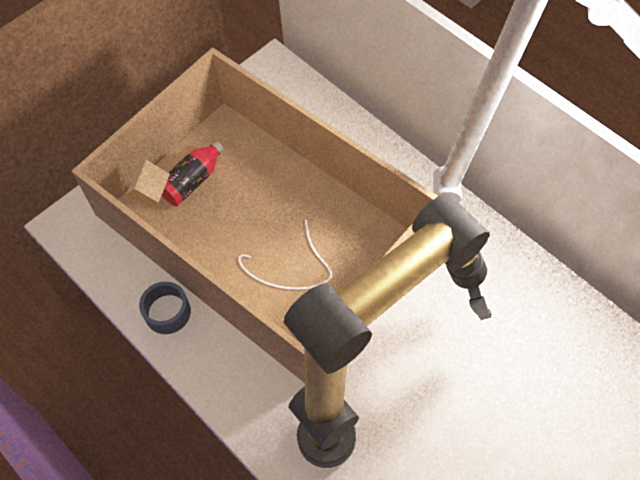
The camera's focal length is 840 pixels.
Prompt: check: width of the bottle < 0.09 m? Write 1 for yes and 0 for no.
Response: 1

Prompt: Tell me if the box is wider than 0.1 m. Write 1 for yes and 0 for no.
Response: 0

